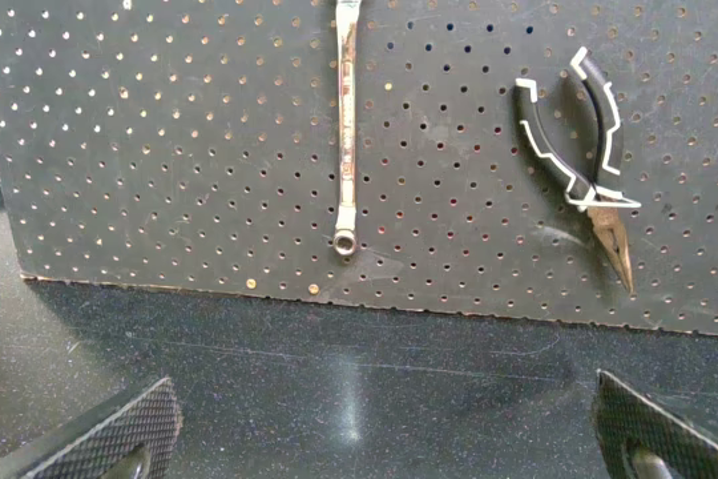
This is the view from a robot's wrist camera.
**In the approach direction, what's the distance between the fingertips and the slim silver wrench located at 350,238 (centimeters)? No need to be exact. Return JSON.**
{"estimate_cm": 22}

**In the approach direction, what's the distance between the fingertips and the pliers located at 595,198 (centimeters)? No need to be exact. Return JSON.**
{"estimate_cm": 21}

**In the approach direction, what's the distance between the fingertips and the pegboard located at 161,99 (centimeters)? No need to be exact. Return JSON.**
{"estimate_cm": 25}

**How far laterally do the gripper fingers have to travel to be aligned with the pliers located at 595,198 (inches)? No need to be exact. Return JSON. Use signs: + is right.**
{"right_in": 5}

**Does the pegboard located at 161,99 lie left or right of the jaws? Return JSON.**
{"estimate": "left"}

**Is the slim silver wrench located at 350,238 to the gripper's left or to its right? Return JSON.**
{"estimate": "left"}

